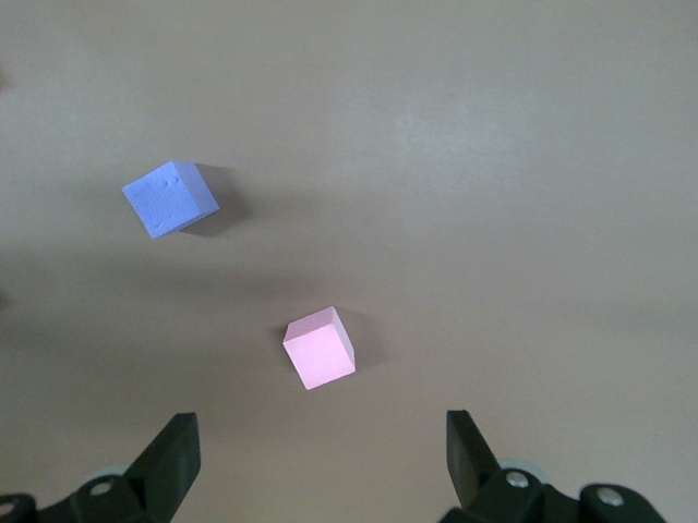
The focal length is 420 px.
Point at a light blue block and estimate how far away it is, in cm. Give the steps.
Pixel: (170, 198)
Opposite edges: (139, 215), (203, 180)
Size in pixels = sqrt((203 - 139)^2 + (215 - 180)^2) = 73 px
Real size: about 7.6 cm
Distance = focal length * real size / size in pixels = 420 * 7.6 / 73 = 43.7 cm
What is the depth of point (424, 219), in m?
0.483
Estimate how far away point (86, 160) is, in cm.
47.5
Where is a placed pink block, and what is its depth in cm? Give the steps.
Pixel: (316, 342)
Opposite edges: (306, 317), (332, 380)
Size in pixels = sqrt((332 - 306)^2 + (380 - 317)^2) = 68 px
Real size: about 7.7 cm
Distance = focal length * real size / size in pixels = 420 * 7.7 / 68 = 47.6 cm
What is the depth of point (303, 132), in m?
0.463
